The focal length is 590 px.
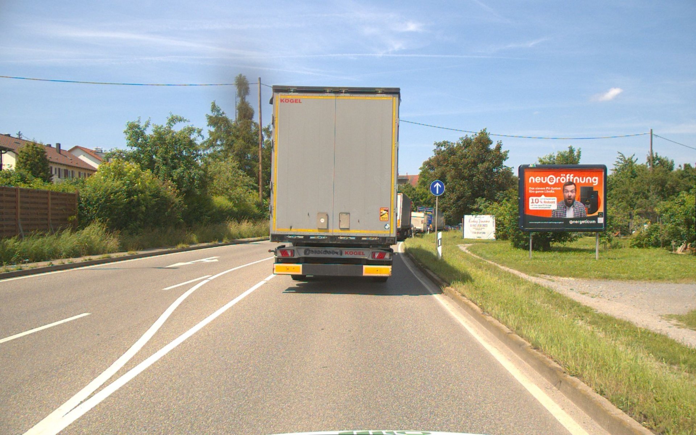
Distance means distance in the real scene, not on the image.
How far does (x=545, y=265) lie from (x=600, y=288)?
6.01 metres

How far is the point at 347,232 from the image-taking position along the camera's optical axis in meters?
11.6

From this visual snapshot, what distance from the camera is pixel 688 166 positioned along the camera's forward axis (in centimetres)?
7223

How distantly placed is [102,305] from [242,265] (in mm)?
8271

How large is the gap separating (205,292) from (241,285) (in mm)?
1400

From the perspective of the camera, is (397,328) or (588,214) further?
(588,214)

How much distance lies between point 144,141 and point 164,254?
34.2 ft

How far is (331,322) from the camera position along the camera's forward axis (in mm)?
8593

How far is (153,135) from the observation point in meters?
29.8

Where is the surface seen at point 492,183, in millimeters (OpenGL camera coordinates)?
(11624, 2456, -48905)

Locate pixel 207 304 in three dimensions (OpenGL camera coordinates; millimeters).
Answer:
(-2531, -1501, -10164)

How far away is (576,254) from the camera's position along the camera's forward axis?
29601mm

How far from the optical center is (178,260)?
19854mm

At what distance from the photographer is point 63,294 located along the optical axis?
1099 cm

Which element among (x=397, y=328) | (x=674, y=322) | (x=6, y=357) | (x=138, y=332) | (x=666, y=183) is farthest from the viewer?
(x=666, y=183)

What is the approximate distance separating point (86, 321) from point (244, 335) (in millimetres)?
2563

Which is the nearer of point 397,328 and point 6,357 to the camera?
point 6,357

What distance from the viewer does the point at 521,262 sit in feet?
79.7

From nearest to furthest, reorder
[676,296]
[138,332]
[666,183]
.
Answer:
1. [138,332]
2. [676,296]
3. [666,183]

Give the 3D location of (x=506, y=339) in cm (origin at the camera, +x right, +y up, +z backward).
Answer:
(190, -147, -723)

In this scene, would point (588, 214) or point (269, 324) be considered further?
point (588, 214)

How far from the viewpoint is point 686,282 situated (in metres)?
19.3

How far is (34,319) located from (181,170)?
71.3 ft
